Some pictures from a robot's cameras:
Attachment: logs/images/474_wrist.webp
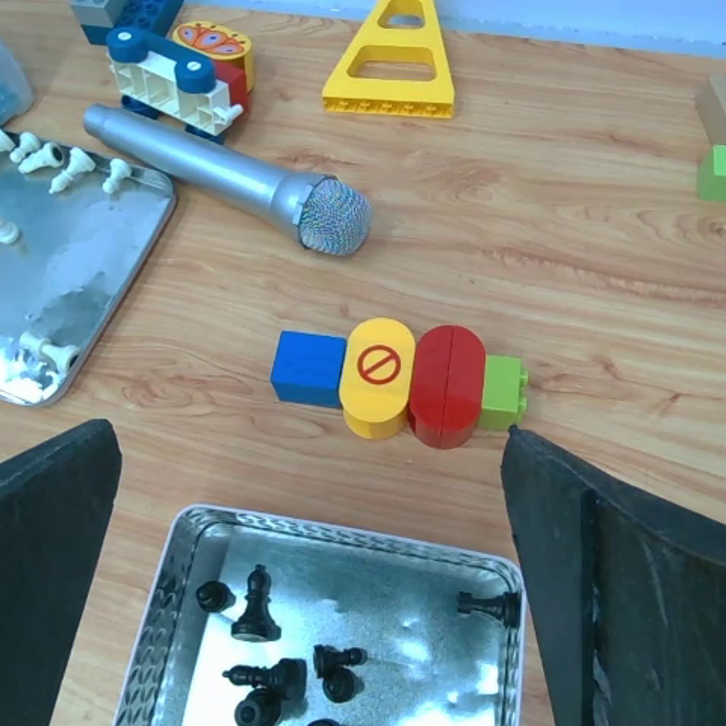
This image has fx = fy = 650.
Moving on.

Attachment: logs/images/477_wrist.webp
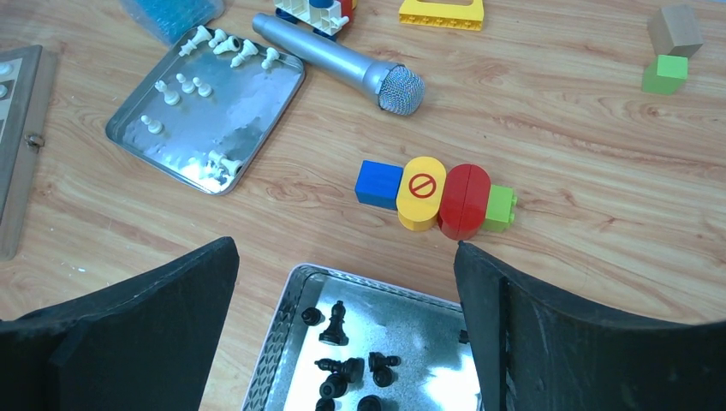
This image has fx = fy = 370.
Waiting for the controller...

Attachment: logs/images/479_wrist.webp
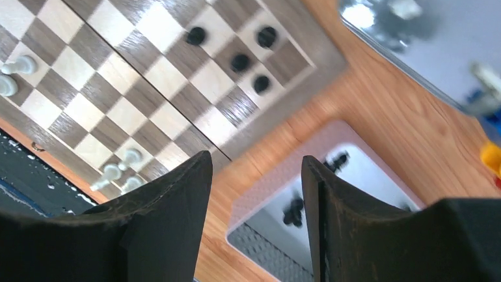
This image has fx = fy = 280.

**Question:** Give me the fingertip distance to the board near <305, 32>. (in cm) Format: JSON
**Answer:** {"estimate_cm": 13}

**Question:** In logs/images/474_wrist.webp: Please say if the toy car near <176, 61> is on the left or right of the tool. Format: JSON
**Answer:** {"estimate": "left"}

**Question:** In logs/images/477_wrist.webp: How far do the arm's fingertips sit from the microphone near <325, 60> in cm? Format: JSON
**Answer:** {"estimate_cm": 30}

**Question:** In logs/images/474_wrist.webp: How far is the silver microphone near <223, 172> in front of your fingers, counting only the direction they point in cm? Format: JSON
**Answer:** {"estimate_cm": 28}

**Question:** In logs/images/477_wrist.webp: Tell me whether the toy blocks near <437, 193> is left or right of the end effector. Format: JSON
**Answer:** {"estimate": "right"}

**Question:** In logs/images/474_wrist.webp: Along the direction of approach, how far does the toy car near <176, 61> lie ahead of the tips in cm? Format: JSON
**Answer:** {"estimate_cm": 37}

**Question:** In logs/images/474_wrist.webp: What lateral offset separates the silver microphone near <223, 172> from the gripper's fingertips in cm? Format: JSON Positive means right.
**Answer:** {"right_cm": -7}

